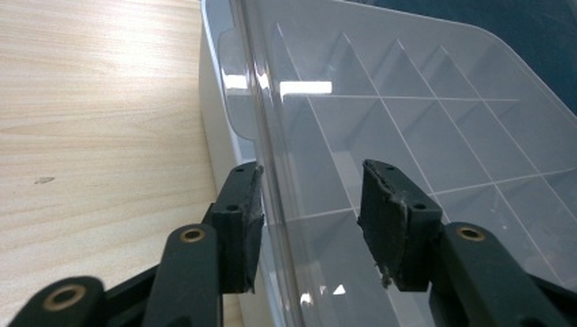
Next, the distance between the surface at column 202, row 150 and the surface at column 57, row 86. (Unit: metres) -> About 0.106 metres, straight-line.
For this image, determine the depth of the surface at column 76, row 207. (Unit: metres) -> Its depth is about 0.167 metres.
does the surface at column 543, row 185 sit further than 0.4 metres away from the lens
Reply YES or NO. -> NO
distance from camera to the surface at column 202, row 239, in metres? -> 0.067 metres or so.
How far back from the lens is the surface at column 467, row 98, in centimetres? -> Its depth is about 26.6 centimetres.
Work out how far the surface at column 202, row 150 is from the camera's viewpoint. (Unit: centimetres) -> Looks like 21.2 centimetres.
